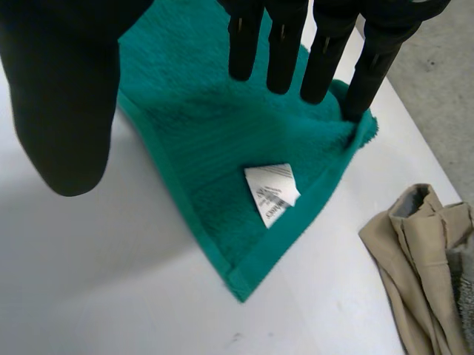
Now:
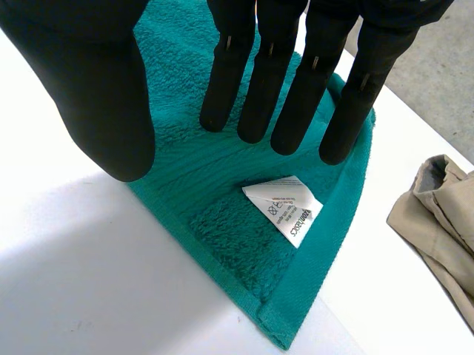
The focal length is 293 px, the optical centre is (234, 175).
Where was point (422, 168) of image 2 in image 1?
[407, 192]
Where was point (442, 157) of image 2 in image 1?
[427, 186]
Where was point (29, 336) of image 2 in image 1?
[83, 266]
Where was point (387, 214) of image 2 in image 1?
[362, 226]
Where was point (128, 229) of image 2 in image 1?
[155, 202]
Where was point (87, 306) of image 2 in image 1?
[121, 254]
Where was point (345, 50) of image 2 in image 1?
hidden
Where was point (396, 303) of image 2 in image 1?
[345, 300]
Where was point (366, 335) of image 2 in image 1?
[314, 317]
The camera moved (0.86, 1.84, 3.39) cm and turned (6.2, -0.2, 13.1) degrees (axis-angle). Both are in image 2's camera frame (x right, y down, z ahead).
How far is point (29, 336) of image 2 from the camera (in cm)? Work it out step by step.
In image 1: (83, 266)
Lens distortion: small
Corrected for the turn = (83, 266) rotated by (-6.2, 0.2, -13.1) degrees = (107, 336)
Parallax in x = 107 - 29 = 78 px
Pixels from centre = 107 - 234 = -127 px
Depth = (focal length * move right - pixels from centre * move ahead) / parallax = (293 * 0.86 - (-127) * 3.39) / 78 = (251.98 - (-430.53)) / 78 = 682.51 / 78 = 8.8 cm
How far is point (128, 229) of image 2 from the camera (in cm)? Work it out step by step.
In image 1: (155, 202)
Lens distortion: small
Corrected for the turn = (155, 202) rotated by (-6.2, 0.2, -13.1) degrees = (167, 252)
Parallax in x = 167 - 128 = 39 px
Pixels from centre = 167 - 234 = -67 px
Depth = (focal length * move right - pixels from centre * move ahead) / parallax = (293 * 0.86 - (-67) * 3.39) / 39 = (251.98 - (-227.13)) / 39 = 479.11 / 39 = 12.3 cm
